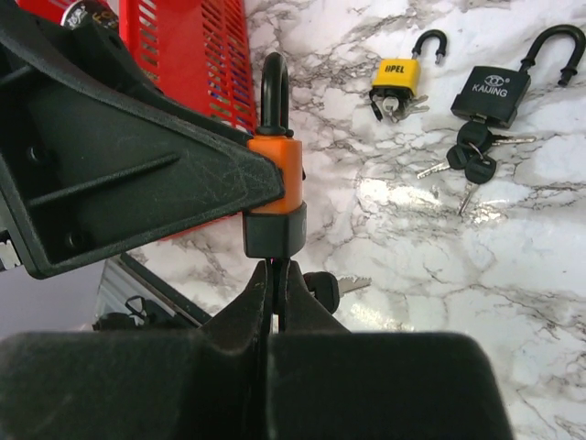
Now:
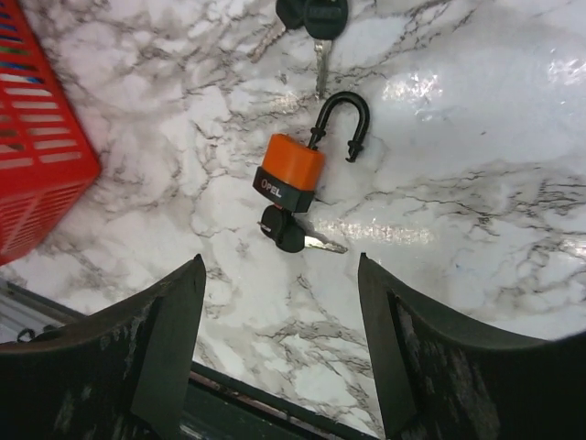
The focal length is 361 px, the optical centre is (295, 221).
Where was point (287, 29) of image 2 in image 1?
[450, 168]
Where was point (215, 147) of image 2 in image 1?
[367, 218]
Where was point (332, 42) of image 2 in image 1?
[478, 186]
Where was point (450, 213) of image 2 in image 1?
[528, 314]
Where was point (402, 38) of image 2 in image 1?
[525, 199]
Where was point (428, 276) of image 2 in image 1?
[500, 352]
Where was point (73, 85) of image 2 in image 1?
hidden
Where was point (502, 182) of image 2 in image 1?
[569, 305]
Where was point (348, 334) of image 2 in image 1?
hidden
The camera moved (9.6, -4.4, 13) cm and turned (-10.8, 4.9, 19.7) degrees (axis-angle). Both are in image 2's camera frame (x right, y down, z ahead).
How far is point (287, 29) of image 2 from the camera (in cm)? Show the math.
Match in image 1: (450, 168)
Lens distortion: small
With the camera's turn undone = (450, 168) rotated by (10.8, -4.9, -19.7) degrees = (384, 53)
Disparity in x = 384 - 287 = 97 px
Pixels from centre = 384 - 295 = 89 px
Depth = (focal length · move right - pixels from centre · move ahead) / disparity = (361 · 9.6 - 89 · 13) / 97 = (3465.6 - 1157) / 97 = 2308.6 / 97 = 23.8 cm
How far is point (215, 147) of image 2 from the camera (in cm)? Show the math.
Match in image 1: (367, 218)
Lens distortion: small
With the camera's turn undone = (367, 218) rotated by (10.8, -4.9, -19.7) degrees = (320, 131)
Disparity in x = 320 - 215 = 105 px
Pixels from centre = 320 - 295 = 25 px
Depth = (focal length · move right - pixels from centre · move ahead) / disparity = (361 · 9.6 - 25 · 13) / 105 = (3465.6 - 325) / 105 = 3140.6 / 105 = 29.9 cm
